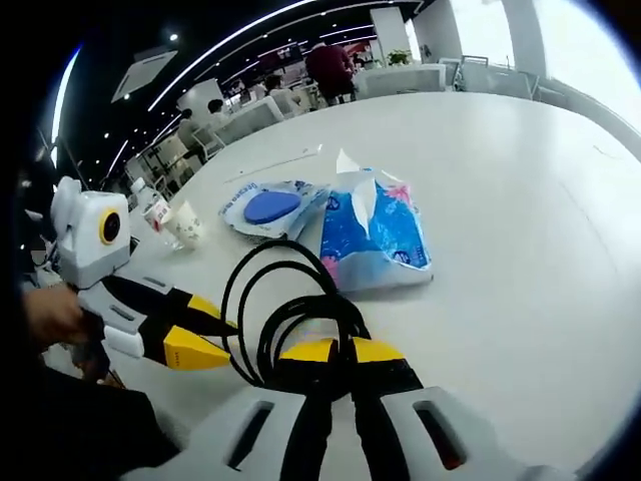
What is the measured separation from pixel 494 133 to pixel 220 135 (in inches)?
53.06

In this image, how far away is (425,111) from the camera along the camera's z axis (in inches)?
20.15

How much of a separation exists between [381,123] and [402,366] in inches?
22.75

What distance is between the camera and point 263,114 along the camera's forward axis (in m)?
0.96

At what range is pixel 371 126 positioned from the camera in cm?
50.1

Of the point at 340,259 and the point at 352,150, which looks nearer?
the point at 340,259

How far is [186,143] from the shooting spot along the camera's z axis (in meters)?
2.54

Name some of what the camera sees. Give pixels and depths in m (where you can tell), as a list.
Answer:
- blue tissue pack (370, 235): 0.180 m
- small bottle (155, 212)
- paper cup (187, 222): 0.312 m
- blue lid (270, 208): 0.315 m

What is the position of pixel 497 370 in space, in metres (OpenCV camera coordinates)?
(0.127, 0.100, 0.111)

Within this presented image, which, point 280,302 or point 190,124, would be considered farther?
point 190,124

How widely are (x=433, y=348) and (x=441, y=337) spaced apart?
0.01m

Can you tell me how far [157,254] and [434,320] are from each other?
24.56 inches

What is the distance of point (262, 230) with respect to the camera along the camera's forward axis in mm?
286

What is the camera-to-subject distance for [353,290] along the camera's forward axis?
19.7 cm

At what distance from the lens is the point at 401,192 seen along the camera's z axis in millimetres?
236

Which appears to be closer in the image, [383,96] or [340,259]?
[340,259]

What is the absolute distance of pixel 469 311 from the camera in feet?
0.50

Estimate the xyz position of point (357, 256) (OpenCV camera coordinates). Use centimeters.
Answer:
(1.6, 0.9, 18.2)
